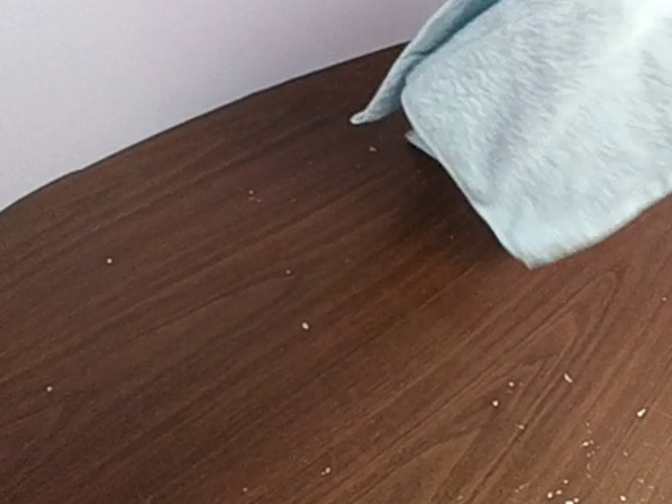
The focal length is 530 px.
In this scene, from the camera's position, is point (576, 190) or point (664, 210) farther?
point (664, 210)

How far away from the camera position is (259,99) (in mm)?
594

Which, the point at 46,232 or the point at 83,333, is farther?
the point at 46,232

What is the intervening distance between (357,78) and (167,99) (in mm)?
237

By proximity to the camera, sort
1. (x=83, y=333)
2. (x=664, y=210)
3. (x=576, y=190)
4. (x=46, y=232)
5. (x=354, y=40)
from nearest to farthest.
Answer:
(x=576, y=190) → (x=83, y=333) → (x=46, y=232) → (x=664, y=210) → (x=354, y=40)

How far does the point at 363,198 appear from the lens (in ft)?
1.621

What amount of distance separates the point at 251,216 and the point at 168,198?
0.273 ft

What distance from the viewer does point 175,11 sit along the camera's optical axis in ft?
1.541

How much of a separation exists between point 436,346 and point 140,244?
261mm

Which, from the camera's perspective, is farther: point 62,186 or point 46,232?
point 62,186

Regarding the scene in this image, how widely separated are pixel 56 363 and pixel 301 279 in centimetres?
20.6

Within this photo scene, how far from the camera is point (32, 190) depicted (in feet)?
1.567

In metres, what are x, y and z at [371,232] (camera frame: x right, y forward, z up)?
(0.031, 0.466, 0.017)

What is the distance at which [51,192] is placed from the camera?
0.478m

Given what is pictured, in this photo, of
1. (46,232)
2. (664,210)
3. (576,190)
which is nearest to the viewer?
(576,190)

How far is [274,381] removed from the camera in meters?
0.366

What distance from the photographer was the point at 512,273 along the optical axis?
445 mm

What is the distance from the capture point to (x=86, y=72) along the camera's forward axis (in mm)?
447

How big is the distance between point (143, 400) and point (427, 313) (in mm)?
224

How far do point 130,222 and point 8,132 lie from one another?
0.489 feet

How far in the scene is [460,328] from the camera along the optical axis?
1.324 ft

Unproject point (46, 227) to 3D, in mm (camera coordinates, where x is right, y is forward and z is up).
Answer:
(-269, 448, 25)

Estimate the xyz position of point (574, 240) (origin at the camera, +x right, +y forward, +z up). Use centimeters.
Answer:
(16.2, 33.7, 0.9)
